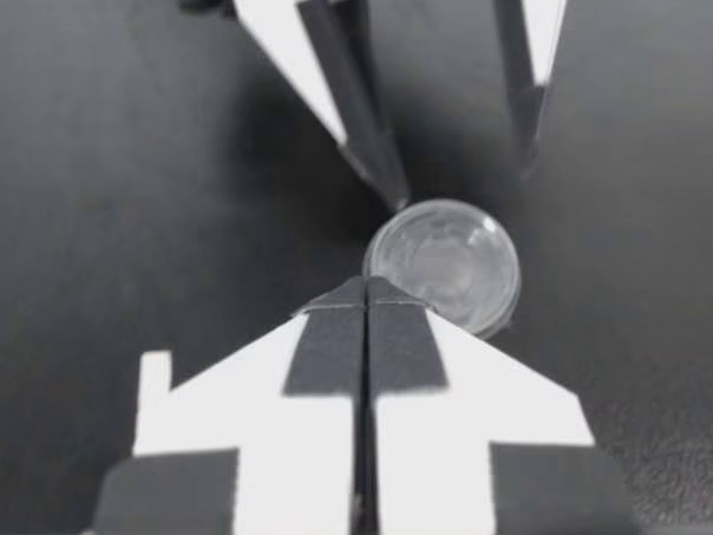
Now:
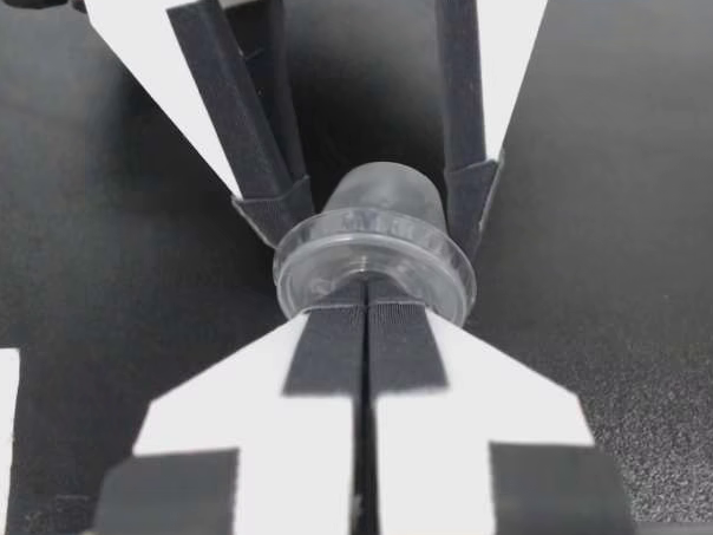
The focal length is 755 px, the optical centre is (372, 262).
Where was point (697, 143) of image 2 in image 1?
[688, 187]
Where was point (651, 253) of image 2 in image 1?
[654, 273]
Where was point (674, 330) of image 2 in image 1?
[674, 332]
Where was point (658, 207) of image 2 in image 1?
[658, 237]
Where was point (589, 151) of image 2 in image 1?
[603, 195]
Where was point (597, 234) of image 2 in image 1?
[611, 259]
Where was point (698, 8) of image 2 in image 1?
[687, 81]
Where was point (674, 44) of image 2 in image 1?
[668, 109]
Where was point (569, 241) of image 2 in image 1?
[589, 264]
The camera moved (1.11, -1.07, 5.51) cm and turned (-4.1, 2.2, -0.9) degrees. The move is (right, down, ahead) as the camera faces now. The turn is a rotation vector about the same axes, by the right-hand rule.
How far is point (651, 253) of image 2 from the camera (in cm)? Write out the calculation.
Match in image 1: (654, 273)
Lens distortion: small
With the camera's turn undone = (654, 273) rotated by (4.1, -2.2, 0.9) degrees = (622, 223)
Shift in y = 223 - 253 = -30 px
Pixels from centre = 223 - 262 = -39 px
Depth = (focal length · move down - pixels from centre · move ahead) / shift = (755 · (-1.07) - (-39) · 5.51) / (-30) = (-807.85 - (-214.89)) / (-30) = -592.96 / (-30) = 19.8 cm
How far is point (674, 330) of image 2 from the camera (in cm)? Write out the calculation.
Match in image 1: (674, 332)
Lens distortion: small
With the camera's turn undone = (674, 332) rotated by (4.1, -2.2, 0.9) degrees = (639, 282)
Shift in y = 282 - 330 = -48 px
Pixels from centre = 282 - 262 = 20 px
Depth = (focal length · move down - pixels from centre · move ahead) / shift = (755 · (-1.07) - 20 · 5.51) / (-48) = (-807.85 - 110.2) / (-48) = -918.05 / (-48) = 19.1 cm
